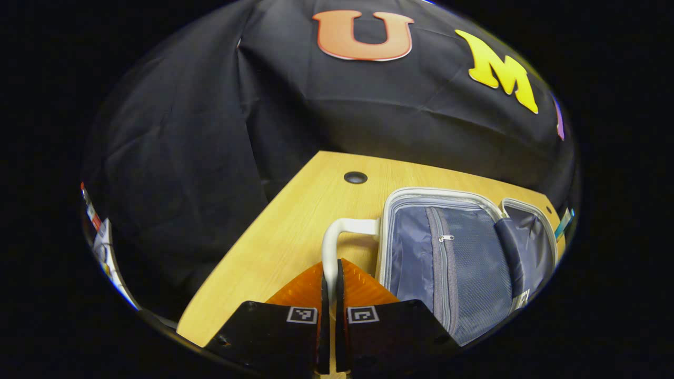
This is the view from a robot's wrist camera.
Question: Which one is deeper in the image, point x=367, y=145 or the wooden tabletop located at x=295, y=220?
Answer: point x=367, y=145

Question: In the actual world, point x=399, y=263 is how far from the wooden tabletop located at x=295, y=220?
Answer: ~6.0 in

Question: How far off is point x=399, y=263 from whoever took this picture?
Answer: ~5.9 in

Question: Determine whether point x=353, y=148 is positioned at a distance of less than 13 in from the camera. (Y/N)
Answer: N

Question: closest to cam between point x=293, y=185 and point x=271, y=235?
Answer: point x=271, y=235

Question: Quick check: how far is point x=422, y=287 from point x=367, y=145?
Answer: ~14.9 in

